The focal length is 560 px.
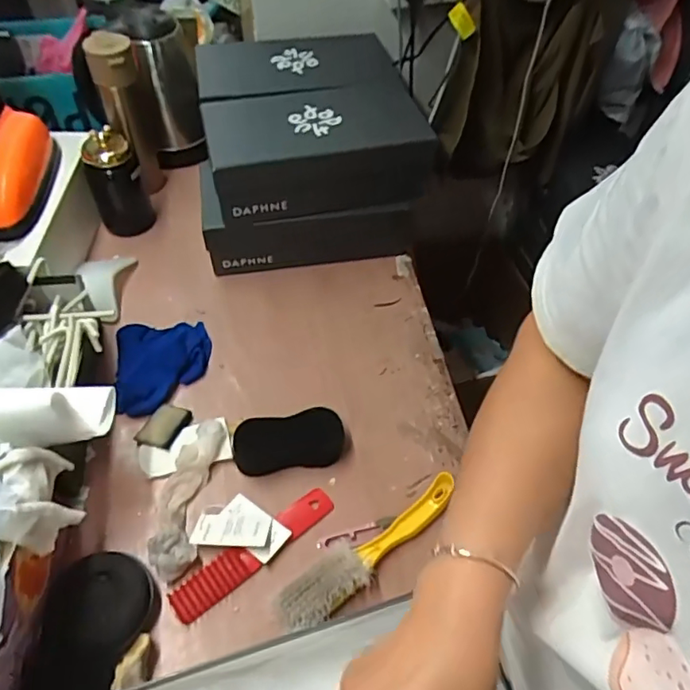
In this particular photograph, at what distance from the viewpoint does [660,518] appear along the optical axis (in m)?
0.243

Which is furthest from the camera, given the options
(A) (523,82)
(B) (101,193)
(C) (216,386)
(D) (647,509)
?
(A) (523,82)

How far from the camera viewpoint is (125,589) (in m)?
0.532

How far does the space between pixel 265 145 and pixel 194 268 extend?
0.288 m

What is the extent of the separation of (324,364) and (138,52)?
1.687 feet

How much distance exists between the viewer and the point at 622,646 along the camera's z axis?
27.7 centimetres

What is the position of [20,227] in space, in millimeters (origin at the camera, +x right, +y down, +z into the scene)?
(-396, -143, 683)

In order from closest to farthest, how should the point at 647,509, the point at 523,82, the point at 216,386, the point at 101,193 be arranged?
the point at 647,509 → the point at 216,386 → the point at 101,193 → the point at 523,82

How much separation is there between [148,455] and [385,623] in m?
0.319

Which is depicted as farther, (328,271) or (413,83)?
(413,83)

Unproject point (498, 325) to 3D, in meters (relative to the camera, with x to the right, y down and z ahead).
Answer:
(0.387, -0.049, 1.419)

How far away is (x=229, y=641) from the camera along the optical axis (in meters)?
0.530

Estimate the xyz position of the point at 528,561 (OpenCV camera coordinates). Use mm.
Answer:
(125, 147, 381)

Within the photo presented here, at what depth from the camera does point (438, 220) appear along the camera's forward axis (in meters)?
1.179

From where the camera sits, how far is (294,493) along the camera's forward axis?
63.3 centimetres

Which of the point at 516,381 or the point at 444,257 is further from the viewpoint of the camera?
the point at 444,257

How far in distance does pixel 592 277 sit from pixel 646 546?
0.490 feet

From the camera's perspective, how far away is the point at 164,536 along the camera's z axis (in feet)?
1.920

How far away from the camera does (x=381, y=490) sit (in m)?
0.633

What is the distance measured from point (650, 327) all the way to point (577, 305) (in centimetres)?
7.8

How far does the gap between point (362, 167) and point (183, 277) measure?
0.984ft

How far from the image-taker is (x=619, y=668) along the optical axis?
0.275 meters
